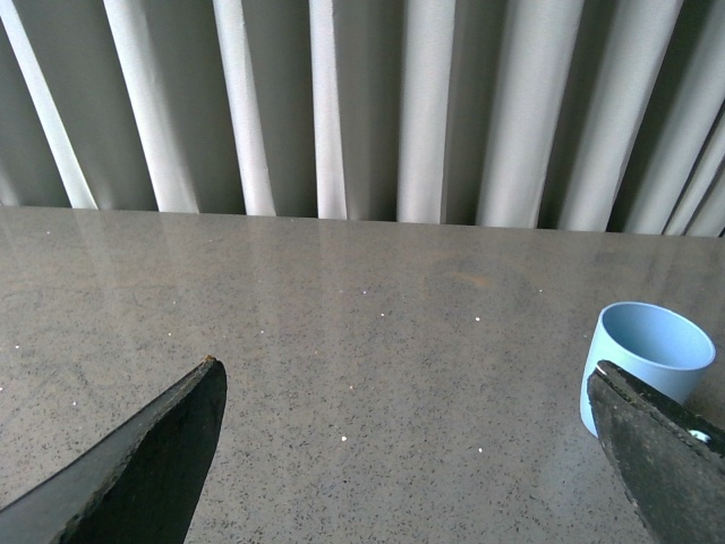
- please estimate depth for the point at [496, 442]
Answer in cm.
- That's 37.4 cm.
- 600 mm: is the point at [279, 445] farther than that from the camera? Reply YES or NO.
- NO
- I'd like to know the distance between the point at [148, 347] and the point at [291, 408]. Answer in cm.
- 17.8 cm
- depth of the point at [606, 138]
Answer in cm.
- Looks like 63.4 cm.
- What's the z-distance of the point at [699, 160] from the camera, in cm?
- Somewhere near 63.9 cm.
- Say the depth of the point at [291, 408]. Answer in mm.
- Close to 402 mm.
